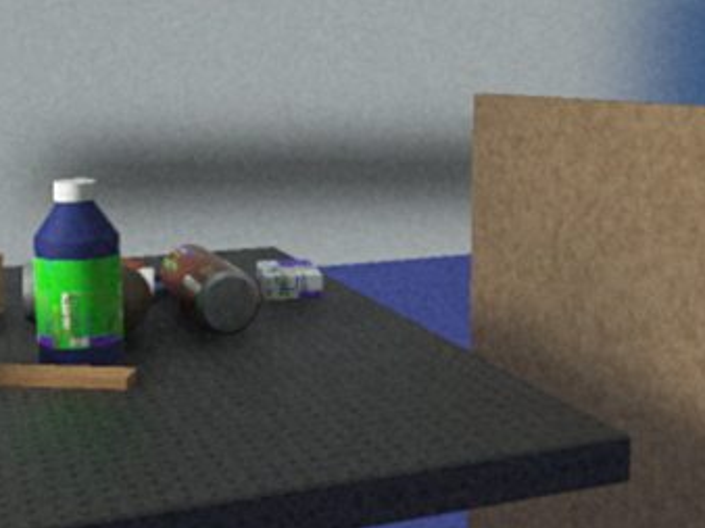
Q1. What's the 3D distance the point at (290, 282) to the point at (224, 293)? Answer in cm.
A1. 13.7

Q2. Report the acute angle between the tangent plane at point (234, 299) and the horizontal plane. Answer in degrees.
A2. 90

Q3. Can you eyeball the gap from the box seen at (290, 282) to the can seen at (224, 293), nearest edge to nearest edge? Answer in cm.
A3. 3.9

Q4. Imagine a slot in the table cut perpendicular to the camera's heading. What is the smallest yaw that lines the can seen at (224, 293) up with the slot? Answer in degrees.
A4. 66

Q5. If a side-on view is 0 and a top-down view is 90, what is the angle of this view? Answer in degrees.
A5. 11

